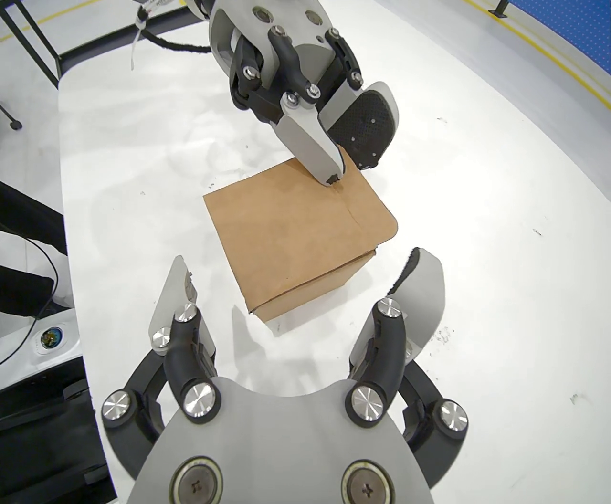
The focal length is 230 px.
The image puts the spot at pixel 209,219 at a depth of 9 in.
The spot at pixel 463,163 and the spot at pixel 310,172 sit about 9 in from each other.
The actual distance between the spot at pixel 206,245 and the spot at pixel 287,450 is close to 8 in.
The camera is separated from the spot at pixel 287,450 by 2 in.
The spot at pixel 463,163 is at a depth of 10 in.
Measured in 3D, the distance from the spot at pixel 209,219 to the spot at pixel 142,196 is 3 in.
